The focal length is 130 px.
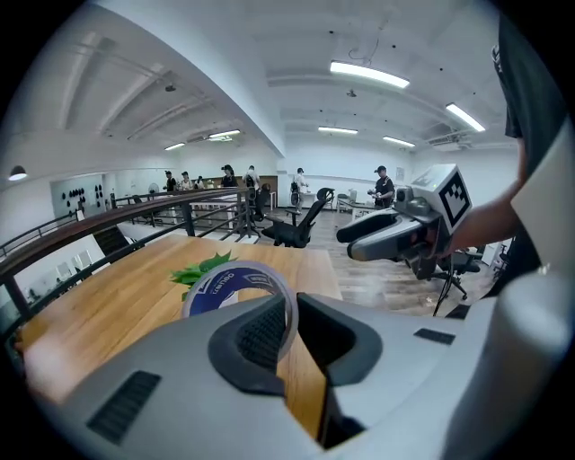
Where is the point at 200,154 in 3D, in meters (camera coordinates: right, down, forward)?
(-3.818, -3.218, 4.835)

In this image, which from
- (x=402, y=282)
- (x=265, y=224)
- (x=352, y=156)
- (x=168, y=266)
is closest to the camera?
(x=168, y=266)

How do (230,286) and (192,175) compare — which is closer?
(230,286)

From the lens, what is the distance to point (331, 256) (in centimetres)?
209.8

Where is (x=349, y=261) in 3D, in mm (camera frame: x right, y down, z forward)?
(933, 519, 1929)

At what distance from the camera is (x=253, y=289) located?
15.39 inches

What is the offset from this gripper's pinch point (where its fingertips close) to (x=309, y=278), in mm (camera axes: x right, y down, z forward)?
(66, 128, 349)

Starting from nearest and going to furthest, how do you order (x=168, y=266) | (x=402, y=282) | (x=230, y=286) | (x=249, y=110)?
(x=230, y=286)
(x=168, y=266)
(x=402, y=282)
(x=249, y=110)

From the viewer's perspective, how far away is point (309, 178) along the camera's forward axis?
5114 mm

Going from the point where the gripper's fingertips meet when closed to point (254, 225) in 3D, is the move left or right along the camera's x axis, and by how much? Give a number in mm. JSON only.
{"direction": "left", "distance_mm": 744}

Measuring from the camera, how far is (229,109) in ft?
4.66

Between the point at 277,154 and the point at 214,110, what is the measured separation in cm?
242.7

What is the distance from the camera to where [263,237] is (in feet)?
9.01

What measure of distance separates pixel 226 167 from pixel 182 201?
253.2 cm

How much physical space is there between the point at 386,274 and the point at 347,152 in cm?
478.0

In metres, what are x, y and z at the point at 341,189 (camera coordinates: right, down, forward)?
(2.144, -1.576, 5.147)

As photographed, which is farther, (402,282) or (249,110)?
(249,110)

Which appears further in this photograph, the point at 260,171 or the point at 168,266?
the point at 260,171

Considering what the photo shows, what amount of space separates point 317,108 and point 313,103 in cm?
26.4

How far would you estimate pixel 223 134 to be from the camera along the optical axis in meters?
3.80

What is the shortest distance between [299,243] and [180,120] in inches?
213.88

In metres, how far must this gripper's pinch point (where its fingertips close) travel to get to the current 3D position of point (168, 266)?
0.61

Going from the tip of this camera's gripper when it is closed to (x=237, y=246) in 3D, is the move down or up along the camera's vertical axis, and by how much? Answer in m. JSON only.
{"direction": "down", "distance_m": 0.043}

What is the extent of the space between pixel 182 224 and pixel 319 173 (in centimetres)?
498.0

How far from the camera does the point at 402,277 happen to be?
1.47 metres

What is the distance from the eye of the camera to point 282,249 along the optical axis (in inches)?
26.39

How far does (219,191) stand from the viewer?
1.44m
